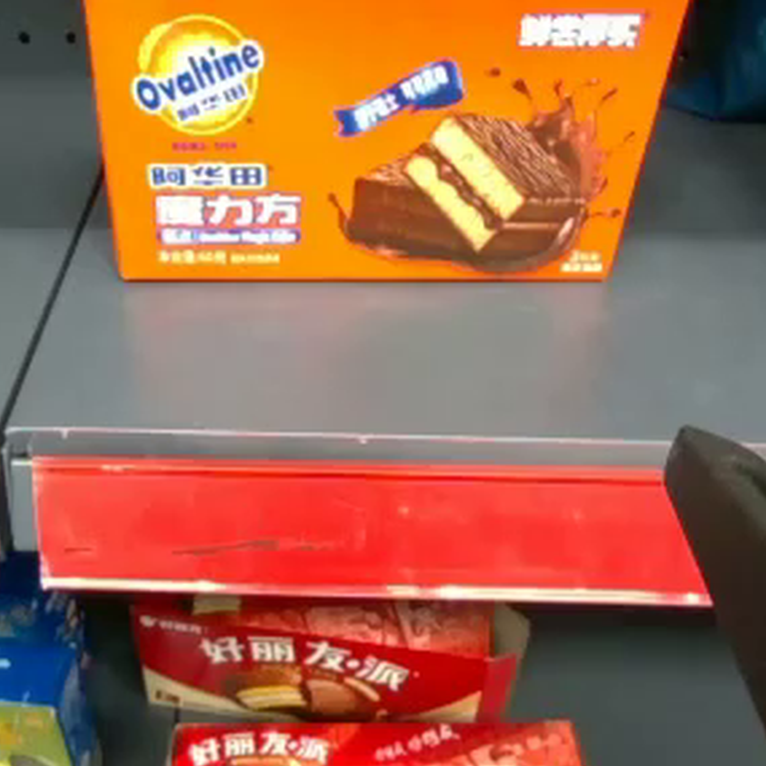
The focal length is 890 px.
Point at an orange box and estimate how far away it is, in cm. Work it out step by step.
Location: (380, 133)
Opposite edges: (100, 137), (649, 137)
Size in pixels = 649 − 100 = 549 px
Physical size ≈ 18.5 cm
Depth = focal length × physical size / size in pixels = 890 × 18.5 / 549 = 30.0 cm
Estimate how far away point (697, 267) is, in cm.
34.3
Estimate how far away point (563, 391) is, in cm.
29.0
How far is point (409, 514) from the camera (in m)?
0.269
